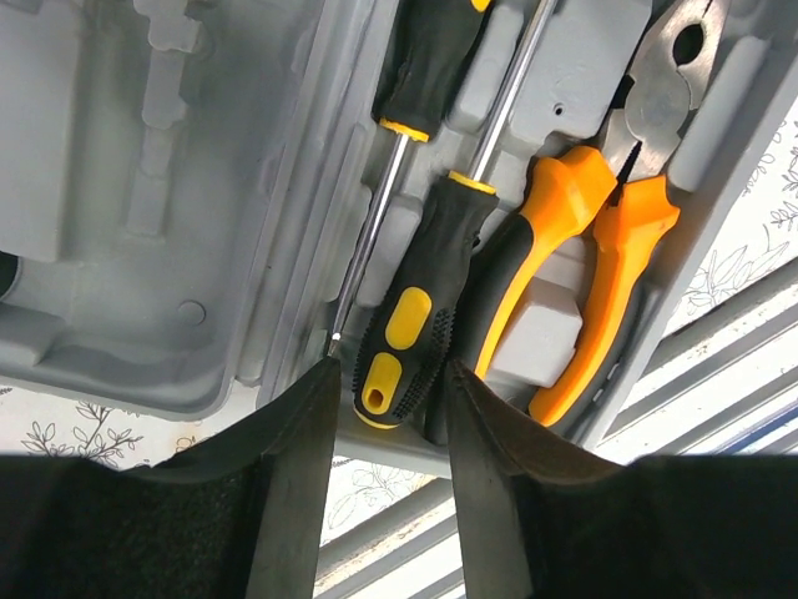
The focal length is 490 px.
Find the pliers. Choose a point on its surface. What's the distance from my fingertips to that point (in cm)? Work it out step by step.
Where the fingertips would meet: at (389, 366), depth ≈ 14.9 cm
Pliers: at (611, 186), depth ≈ 13.9 cm
Forward = object depth - fingertip depth = 13.9 - 14.9 = -1.0 cm
Right of the fingertips ≈ 6.4 cm
Down from the fingertips ≈ -5.3 cm
Distance = √(forward² + right² + down²) = √((-1.0)² + 6.4² + (-5.3)²) = 8.4 cm
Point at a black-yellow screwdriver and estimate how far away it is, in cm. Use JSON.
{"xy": [408, 336], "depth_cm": 14.4}
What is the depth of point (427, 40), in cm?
12.0
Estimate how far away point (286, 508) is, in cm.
8.0
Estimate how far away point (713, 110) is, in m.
0.14
